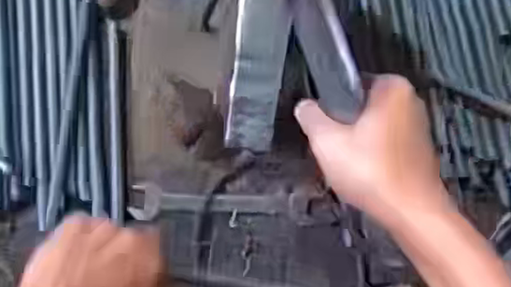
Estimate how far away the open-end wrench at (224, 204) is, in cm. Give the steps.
Edge pixels: (130, 201), (332, 202)
True size across the view ≈ 24.6 cm
Apparent size = √((332 − 130)² + (202 − 201)²) = 202 px
Focal length ≈ 650 px
Distance from the camera = focal length × true size ÷ apparent size = 650 × 24.6 ÷ 202 = 79.2 cm
